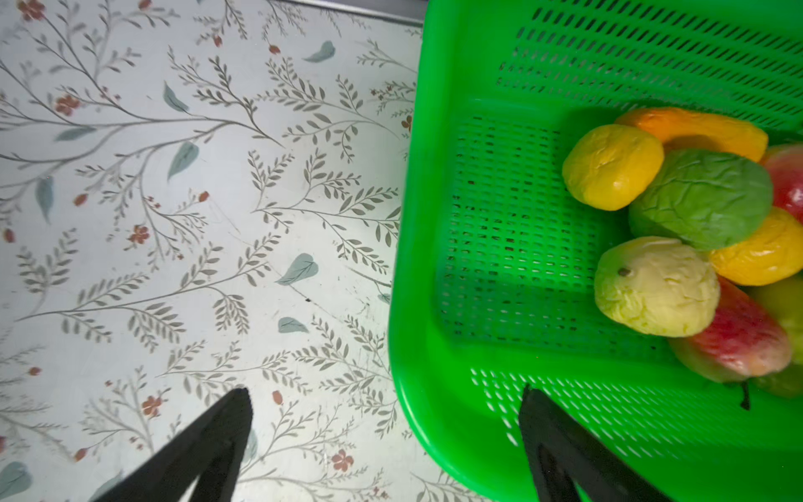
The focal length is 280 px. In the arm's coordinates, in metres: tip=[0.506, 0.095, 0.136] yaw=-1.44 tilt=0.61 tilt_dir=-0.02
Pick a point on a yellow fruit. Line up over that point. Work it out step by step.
Yellow fruit: pixel (612, 164)
Where the gripper would land: (367, 339)
Gap right in the image ≈ 0.162 m
Gap up in the image ≈ 0.112 m
Image right, in the arm's axes = (cos(yaw), sin(yaw)) = (cos(-1.44), sin(-1.44)) = (0.130, -0.991)
Image up, in the arm's axes = (-sin(yaw), cos(yaw)) = (0.991, 0.130)
Move = gap right · image right + gap up · image up = 0.162 · (0.130, -0.991) + 0.112 · (0.991, 0.130) = (0.132, -0.146) m
New position = tip + move = (0.506, 0.095) + (0.132, -0.146) = (0.638, -0.051) m
Length of the move = √(0.132² + (-0.146)²) = 0.197 m
Lined up before the move (within 0.02 m)? 0.197 ≥ 0.02, so no
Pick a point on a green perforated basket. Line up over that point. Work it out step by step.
Green perforated basket: pixel (533, 70)
Where the gripper would land: (367, 339)
Gap right in the image ≈ 0.121 m
Gap up in the image ≈ 0.185 m
Image right, in the arm's axes = (cos(yaw), sin(yaw)) = (cos(-1.44), sin(-1.44)) = (0.130, -0.991)
Image up, in the arm's axes = (-sin(yaw), cos(yaw)) = (0.991, 0.130)
Move = gap right · image right + gap up · image up = 0.121 · (0.130, -0.991) + 0.185 · (0.991, 0.130) = (0.199, -0.096) m
New position = tip + move = (0.506, 0.095) + (0.199, -0.096) = (0.705, -0.001) m
Length of the move = √(0.199² + (-0.096)²) = 0.221 m
Lined up before the move (within 0.02 m)? 0.221 ≥ 0.02, so no
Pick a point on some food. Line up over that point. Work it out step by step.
Food: pixel (656, 288)
Where the gripper would land: (367, 339)
Gap right in the image ≈ 0.167 m
Gap up in the image ≈ 0.035 m
Image right, in the arm's axes = (cos(yaw), sin(yaw)) = (cos(-1.44), sin(-1.44)) = (0.130, -0.991)
Image up, in the arm's axes = (-sin(yaw), cos(yaw)) = (0.991, 0.130)
Move = gap right · image right + gap up · image up = 0.167 · (0.130, -0.991) + 0.035 · (0.991, 0.130) = (0.056, -0.161) m
New position = tip + move = (0.506, 0.095) + (0.056, -0.161) = (0.562, -0.066) m
Length of the move = √(0.056² + (-0.161)²) = 0.170 m
Lined up before the move (within 0.02 m)? 0.170 ≥ 0.02, so no
